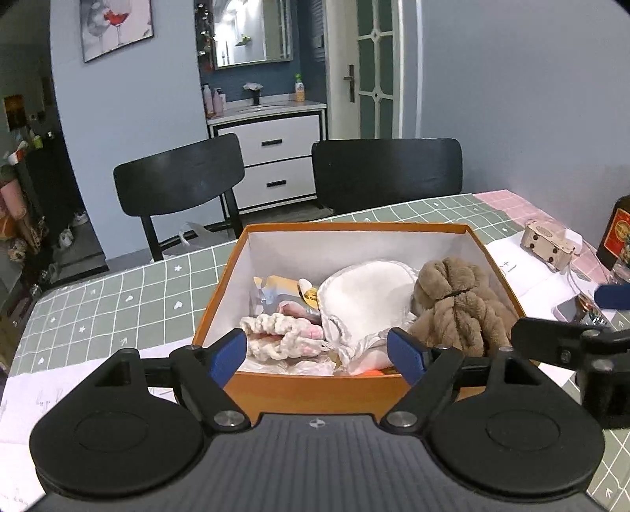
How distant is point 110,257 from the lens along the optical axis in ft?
5.676

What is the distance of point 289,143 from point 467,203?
149.2 cm

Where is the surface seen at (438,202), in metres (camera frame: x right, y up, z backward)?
(0.295, 0.144, -0.657)

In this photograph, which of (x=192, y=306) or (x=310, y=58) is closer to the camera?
(x=192, y=306)

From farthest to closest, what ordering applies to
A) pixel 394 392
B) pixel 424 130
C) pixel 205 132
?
pixel 205 132, pixel 424 130, pixel 394 392

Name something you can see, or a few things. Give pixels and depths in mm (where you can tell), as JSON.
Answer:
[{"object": "dark bottle", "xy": [616, 228]}, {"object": "cream scrunchie", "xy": [272, 335], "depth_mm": 277}, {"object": "white padded pouch", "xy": [365, 291], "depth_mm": 357}, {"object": "orange cardboard box", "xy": [354, 227], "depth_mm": 367}, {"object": "small wooden box", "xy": [547, 244], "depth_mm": 448}, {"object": "yellow snack packet", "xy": [275, 285], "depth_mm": 352}]

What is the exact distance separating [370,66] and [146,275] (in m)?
1.584

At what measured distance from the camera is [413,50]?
2.943 feet

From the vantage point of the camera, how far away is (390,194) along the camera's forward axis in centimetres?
71.9

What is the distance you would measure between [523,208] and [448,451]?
0.820m

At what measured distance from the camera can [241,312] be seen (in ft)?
1.119

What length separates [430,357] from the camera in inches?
3.89

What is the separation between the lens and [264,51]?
1.816m

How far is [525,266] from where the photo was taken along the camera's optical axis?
45.7cm

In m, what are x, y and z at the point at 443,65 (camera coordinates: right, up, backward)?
(0.460, 0.709, -0.809)

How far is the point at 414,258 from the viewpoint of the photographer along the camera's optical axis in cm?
38.7

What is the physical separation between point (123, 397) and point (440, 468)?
0.255 feet

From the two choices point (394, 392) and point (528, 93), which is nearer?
point (394, 392)
